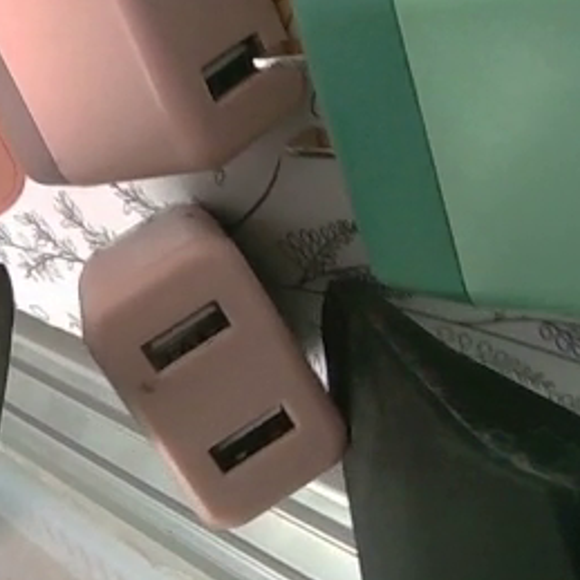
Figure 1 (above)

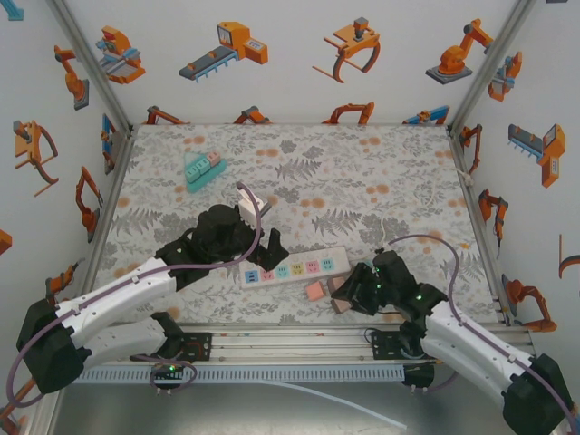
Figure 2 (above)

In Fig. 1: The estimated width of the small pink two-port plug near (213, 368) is 0.027 m.
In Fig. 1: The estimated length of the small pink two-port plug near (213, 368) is 0.048 m.
